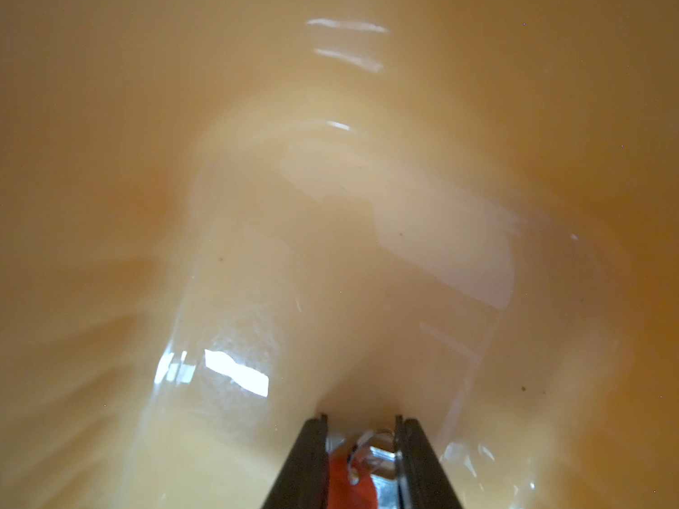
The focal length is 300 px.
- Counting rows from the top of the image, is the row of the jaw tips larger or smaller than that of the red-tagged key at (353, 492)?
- smaller
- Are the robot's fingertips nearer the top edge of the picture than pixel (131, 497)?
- yep
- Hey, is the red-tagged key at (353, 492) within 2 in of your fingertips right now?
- yep
